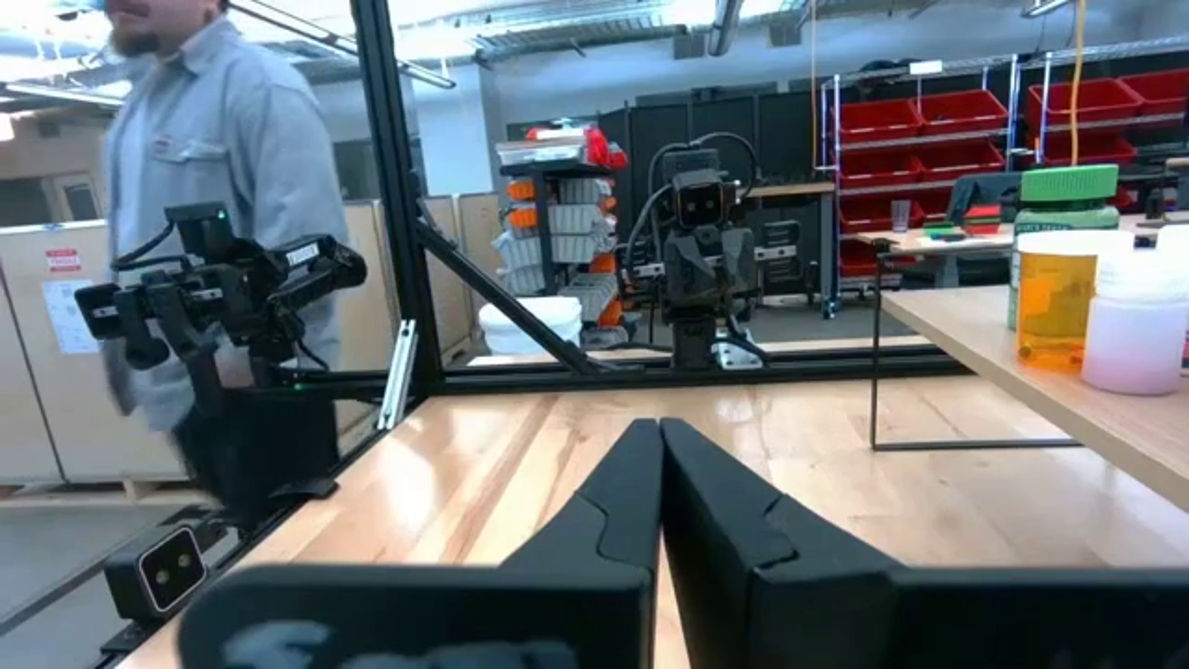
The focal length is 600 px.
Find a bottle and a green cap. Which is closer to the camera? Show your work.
Bottle: at (1141, 300), depth ≈ 25.1 cm
Green cap: at (1063, 184), depth ≈ 33.4 cm
Comparison: 25.1 < 33.4
Closer to the camera: bottle
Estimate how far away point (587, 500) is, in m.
0.072
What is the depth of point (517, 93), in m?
4.733
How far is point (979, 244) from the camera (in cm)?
219.5
